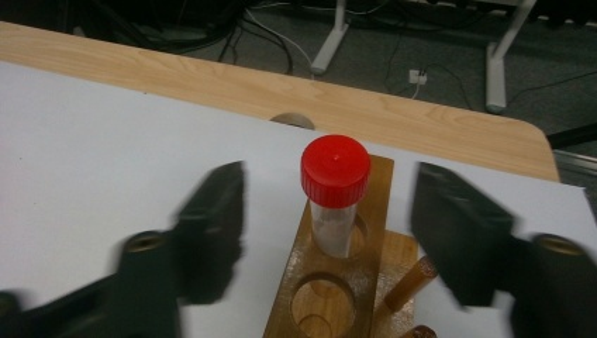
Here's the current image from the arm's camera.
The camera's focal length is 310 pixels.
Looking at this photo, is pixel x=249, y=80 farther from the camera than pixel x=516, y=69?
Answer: No.
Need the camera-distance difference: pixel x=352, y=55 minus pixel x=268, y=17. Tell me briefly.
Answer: Something like -0.24 m.
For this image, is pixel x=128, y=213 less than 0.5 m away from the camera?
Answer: Yes.
